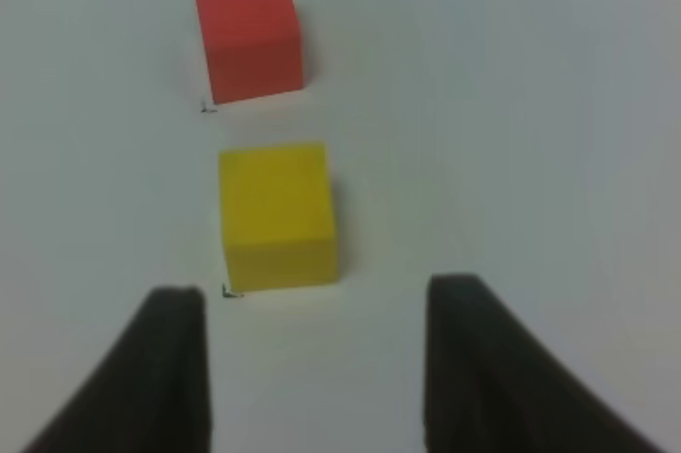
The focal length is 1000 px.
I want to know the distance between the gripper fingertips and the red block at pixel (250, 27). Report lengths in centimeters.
29.8 cm from the fingertips.
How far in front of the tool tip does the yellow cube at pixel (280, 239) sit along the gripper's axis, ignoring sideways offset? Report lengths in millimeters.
About 207 mm along the axis.
